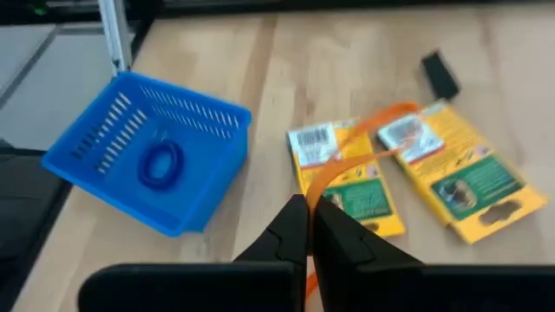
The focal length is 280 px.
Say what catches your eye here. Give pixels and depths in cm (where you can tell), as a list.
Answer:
- blue basket (187, 142): 28.7 cm
- orange rubber band (348, 160)
- blue ring (160, 165)

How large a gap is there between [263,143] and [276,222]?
202 millimetres

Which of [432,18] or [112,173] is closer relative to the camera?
[112,173]

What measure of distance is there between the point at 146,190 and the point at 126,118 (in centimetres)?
8.0

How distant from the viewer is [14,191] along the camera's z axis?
0.30 meters

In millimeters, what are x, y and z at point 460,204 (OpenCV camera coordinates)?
(139, 37, 213)

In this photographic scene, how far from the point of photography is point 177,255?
0.24m

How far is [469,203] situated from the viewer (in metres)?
0.21

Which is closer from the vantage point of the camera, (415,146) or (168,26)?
(415,146)

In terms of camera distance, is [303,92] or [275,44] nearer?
[303,92]

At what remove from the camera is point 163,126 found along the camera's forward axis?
0.987ft

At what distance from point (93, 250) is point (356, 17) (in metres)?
0.38

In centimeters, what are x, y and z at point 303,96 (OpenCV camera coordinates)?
(2.5, -6.5, 29.9)

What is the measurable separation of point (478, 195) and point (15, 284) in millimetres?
393

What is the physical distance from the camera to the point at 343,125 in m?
0.26

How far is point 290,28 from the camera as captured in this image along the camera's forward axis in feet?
1.16

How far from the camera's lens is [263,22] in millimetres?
367

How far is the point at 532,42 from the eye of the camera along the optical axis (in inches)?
11.45
